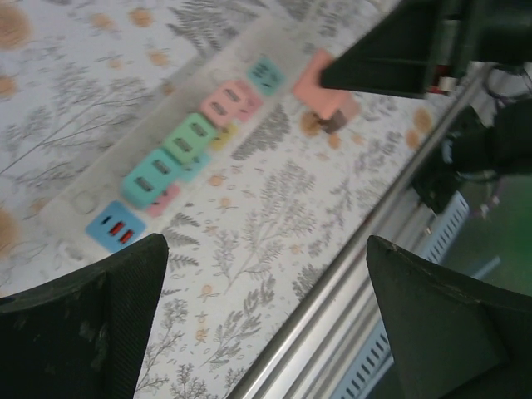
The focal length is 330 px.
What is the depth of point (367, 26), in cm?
45.8
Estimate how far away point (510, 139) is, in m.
0.389
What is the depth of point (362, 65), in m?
0.242
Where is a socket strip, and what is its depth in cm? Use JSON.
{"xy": [272, 37], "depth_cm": 34.8}
